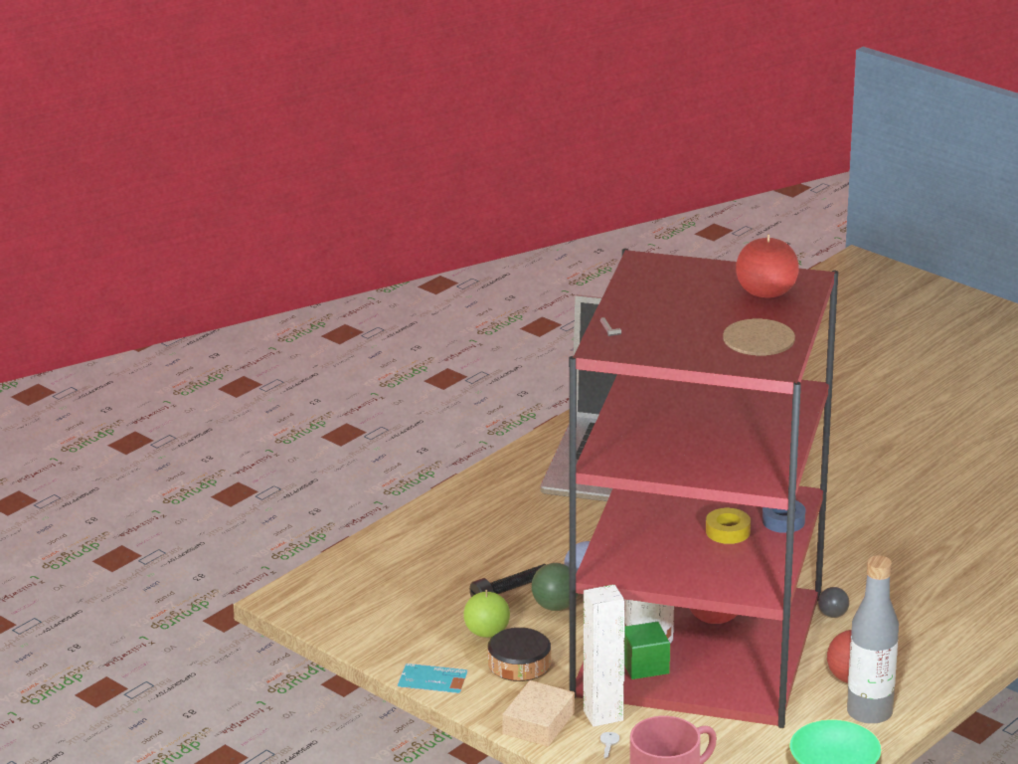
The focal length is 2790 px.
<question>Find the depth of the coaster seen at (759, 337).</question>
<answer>11.4 ft</answer>
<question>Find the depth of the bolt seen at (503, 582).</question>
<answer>12.7 ft</answer>
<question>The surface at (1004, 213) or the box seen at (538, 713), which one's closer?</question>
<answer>The box seen at (538, 713)</answer>
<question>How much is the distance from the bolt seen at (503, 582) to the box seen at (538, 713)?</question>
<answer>1.1 ft</answer>
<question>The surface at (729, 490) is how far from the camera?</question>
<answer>11.4 ft</answer>
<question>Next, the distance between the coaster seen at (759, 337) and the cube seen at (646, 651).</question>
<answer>1.6 ft</answer>
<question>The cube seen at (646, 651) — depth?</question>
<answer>12.1 ft</answer>
